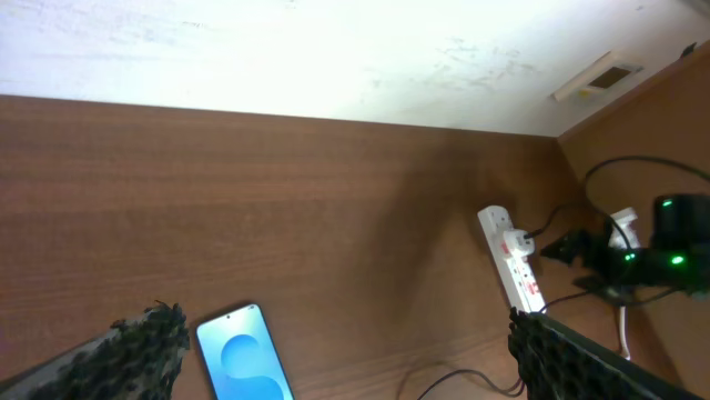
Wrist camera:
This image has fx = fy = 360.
find the forward offset of the phone from the fingertips along the gripper's axis
[cm] Round it.
Estimated 20 centimetres.
The phone — how much sideways and how much up or down to line up (cm)? Round it.
The offset is 12 centimetres left and 27 centimetres down.
